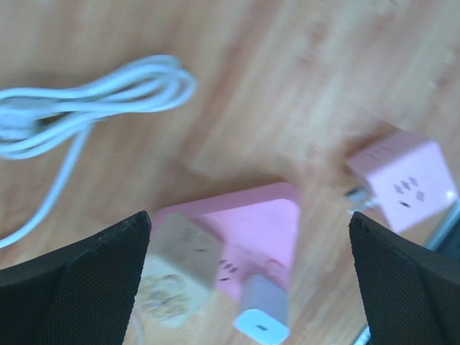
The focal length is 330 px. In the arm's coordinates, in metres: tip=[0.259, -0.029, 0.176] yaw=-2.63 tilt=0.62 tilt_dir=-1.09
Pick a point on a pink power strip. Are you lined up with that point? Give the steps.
Pink power strip: at (248, 217)
Where the gripper would land if lowered straight down: (253, 157)
Error right in the image ≈ -0.004 m
Error up in the image ≈ -0.041 m
Image right, in the arm's axes = (cos(yaw), sin(yaw)) = (cos(-2.63), sin(-2.63)) = (-0.872, -0.490)
Image up, in the arm's axes = (-sin(yaw), cos(yaw)) = (0.490, -0.872)
Move = error right × image right + error up × image up = -0.004 × (-0.872, -0.490) + (-0.041) × (0.490, -0.872) = (-0.017, 0.038) m
New position = tip + move = (0.259, -0.029) + (-0.017, 0.038) = (0.242, 0.009) m
Length of the move = √((-0.017)² + 0.038²) = 0.042 m
Lined up (within 0.02 m)? 0.042 ≥ 0.02, so no
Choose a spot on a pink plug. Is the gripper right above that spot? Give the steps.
Pink plug: at (408, 190)
Where the gripper would land if lowered straight down: (253, 157)
Error right in the image ≈ 0.121 m
Error up in the image ≈ -0.016 m
Image right, in the arm's axes = (cos(yaw), sin(yaw)) = (cos(-2.63), sin(-2.63)) = (-0.872, -0.490)
Image up, in the arm's axes = (-sin(yaw), cos(yaw)) = (0.490, -0.872)
Move = error right × image right + error up × image up = 0.121 × (-0.872, -0.490) + (-0.016) × (0.490, -0.872) = (-0.113, -0.045) m
New position = tip + move = (0.259, -0.029) + (-0.113, -0.045) = (0.146, -0.074) m
Length of the move = √((-0.113)² + (-0.045)²) = 0.122 m
Lined up (within 0.02 m)? 0.122 ≥ 0.02, so no
